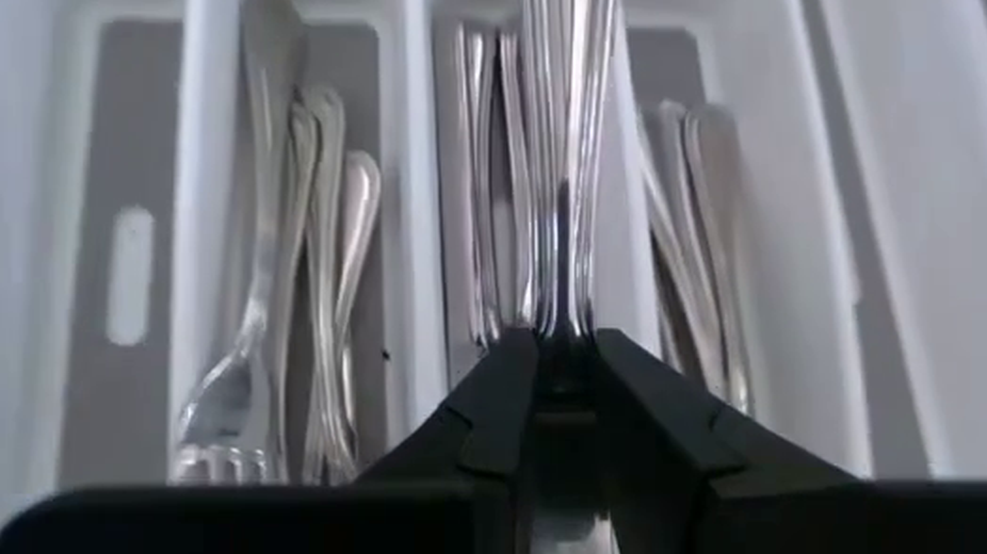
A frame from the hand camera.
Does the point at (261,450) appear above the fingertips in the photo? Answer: no
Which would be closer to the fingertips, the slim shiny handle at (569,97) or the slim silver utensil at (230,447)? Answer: closer: the slim shiny handle
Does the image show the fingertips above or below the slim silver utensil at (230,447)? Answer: above
